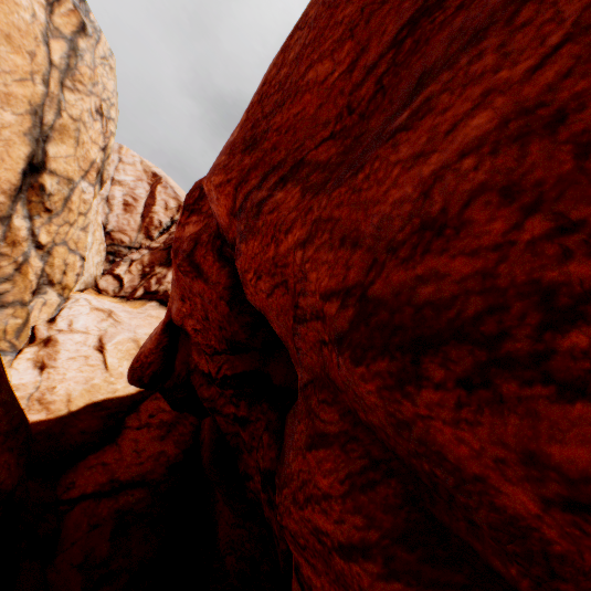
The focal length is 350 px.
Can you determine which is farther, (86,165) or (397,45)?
(86,165)

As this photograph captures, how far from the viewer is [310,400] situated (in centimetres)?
304

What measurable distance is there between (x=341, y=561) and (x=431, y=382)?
5.59 ft

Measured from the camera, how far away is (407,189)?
187 centimetres

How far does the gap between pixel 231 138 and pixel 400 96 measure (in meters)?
2.32

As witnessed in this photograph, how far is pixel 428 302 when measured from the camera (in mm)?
1625

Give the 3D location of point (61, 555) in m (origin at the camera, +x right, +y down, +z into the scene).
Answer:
(-9.00, 9.96, 12.83)

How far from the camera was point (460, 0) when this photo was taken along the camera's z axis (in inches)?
90.2

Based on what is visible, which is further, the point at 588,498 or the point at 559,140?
the point at 559,140

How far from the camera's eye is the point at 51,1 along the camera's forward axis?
1540cm

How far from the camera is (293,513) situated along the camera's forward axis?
3.02 meters

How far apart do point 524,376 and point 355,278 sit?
0.98 meters

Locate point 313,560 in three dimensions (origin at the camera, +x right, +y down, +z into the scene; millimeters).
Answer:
(137, 2189, 2892)

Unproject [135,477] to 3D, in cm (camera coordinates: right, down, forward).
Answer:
(-731, 829, 1548)

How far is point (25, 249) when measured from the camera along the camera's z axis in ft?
54.6

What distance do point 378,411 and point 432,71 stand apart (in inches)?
80.7

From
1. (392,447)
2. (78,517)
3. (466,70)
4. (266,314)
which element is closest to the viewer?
(466,70)

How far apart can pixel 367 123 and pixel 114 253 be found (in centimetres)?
3591

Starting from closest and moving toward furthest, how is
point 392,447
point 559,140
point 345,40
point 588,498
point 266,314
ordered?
point 588,498
point 559,140
point 392,447
point 345,40
point 266,314

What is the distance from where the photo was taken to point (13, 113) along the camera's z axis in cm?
1447

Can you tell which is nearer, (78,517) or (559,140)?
(559,140)

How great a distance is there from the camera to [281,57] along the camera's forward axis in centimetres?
375

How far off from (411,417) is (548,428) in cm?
55
